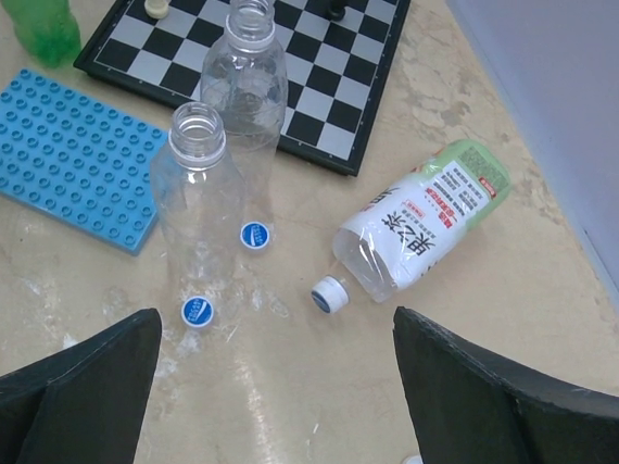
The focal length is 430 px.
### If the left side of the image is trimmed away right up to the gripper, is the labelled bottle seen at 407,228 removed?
no

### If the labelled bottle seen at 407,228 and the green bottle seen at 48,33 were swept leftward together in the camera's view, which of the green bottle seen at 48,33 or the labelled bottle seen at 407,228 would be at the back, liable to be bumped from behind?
the labelled bottle

